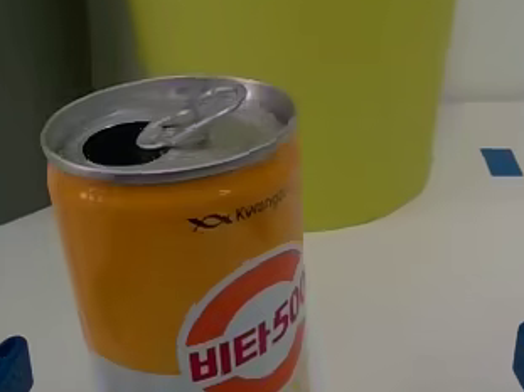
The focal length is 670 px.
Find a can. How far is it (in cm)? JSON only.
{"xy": [182, 236], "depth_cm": 11.7}
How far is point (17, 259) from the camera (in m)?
0.333
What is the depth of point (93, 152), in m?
0.125
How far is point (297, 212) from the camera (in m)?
0.137
